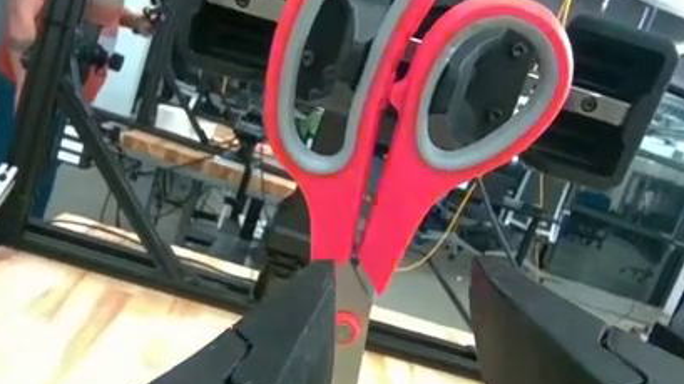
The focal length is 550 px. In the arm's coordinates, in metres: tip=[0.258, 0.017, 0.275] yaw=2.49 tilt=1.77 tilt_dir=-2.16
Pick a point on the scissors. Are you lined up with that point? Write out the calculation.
Scissors: at (425, 171)
Going straight down, the gripper lands: below the picture
Error right in the picture ~ -0.001 m
Error up in the picture ~ 0.027 m
Picture right, in the arm's axes = (cos(yaw), sin(yaw)) = (cos(2.49), sin(2.49)) = (-0.795, 0.606)
Picture up, in the arm's axes = (-sin(yaw), cos(yaw)) = (-0.606, -0.795)
Move = error right * picture right + error up * picture up = -0.001 * (-0.795, 0.606) + 0.027 * (-0.606, -0.795) = (-0.016, -0.022) m
Goal = tip + move = (0.258, 0.017) + (-0.016, -0.022) = (0.242, -0.005) m
Length of the move = sqrt((-0.016)**2 + (-0.022)**2) = 0.027 m
Lined up (within 0.02 m)? 0.027 >= 0.02, so no
